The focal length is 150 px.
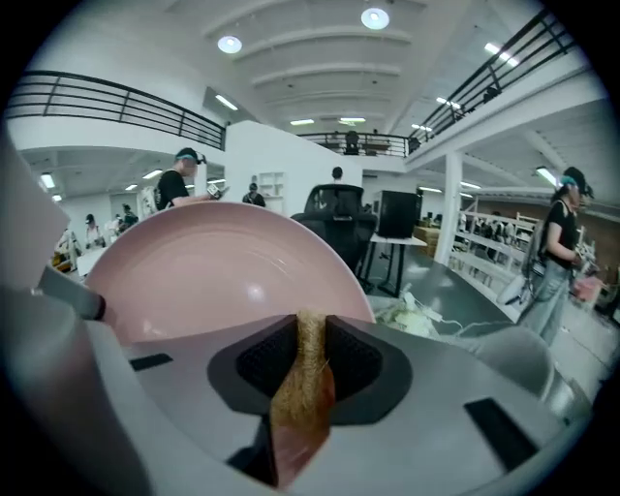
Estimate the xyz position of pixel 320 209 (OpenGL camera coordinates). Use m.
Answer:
(0.049, 0.165, -0.708)

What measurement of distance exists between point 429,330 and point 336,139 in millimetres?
5809

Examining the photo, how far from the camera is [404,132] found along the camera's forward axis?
13.228 feet

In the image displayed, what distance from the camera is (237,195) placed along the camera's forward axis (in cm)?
367.8

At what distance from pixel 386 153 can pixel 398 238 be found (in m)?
4.64

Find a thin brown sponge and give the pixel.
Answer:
(299, 396)

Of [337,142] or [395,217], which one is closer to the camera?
[395,217]

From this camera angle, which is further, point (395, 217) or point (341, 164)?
point (341, 164)

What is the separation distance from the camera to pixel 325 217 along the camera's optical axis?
69.3cm

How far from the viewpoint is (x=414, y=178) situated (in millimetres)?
4455

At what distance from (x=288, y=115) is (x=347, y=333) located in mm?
7332

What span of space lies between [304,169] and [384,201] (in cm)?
266.8

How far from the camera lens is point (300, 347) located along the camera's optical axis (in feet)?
0.32

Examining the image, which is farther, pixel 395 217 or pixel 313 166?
pixel 313 166

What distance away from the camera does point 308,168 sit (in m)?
3.38

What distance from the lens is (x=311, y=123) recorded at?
4.94 metres

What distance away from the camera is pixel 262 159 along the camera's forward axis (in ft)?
11.10

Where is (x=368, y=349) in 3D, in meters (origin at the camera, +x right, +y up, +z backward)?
(0.029, -0.053, -0.060)
